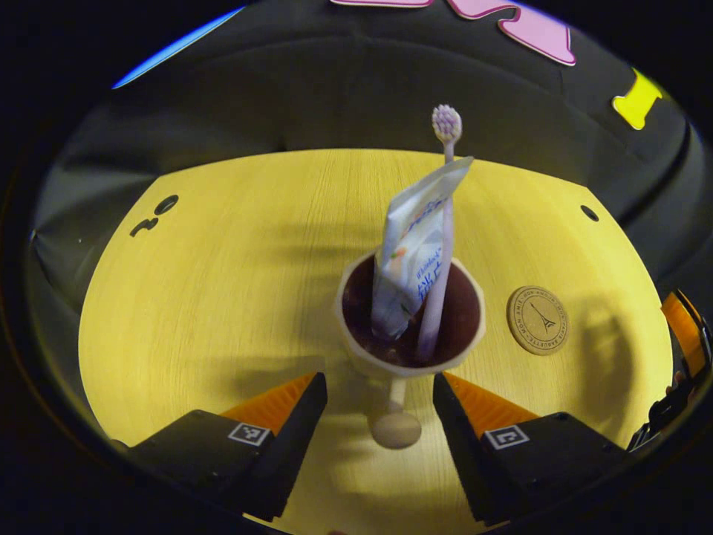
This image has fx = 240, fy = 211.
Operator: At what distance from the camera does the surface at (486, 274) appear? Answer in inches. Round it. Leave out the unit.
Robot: 9
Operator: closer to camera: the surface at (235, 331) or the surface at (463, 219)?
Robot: surface at (235, 331)
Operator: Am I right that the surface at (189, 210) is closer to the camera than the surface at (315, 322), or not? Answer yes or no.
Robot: No.
